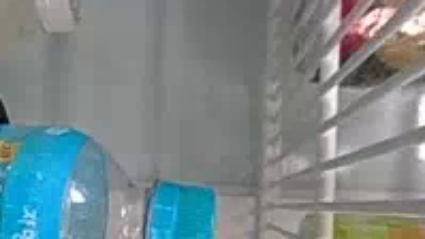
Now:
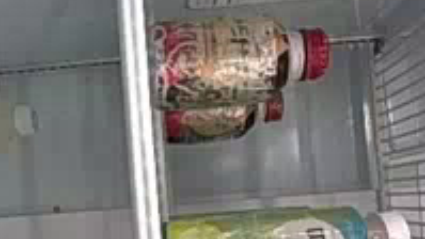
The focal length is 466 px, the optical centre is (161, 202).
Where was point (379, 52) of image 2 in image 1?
out of view
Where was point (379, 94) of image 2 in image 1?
out of view
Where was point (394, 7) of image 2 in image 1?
out of view
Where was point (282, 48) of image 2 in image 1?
out of view
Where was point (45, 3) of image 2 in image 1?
out of view
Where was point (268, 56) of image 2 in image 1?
out of view
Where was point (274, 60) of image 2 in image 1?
out of view
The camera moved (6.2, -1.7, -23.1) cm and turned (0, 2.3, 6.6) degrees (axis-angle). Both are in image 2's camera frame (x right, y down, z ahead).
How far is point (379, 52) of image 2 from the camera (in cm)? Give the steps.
Match in image 1: out of view, so can't triangulate
Depth ~ 57.7 cm
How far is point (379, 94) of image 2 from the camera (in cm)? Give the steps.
Match in image 1: out of view, so can't triangulate
Depth ~ 58.7 cm
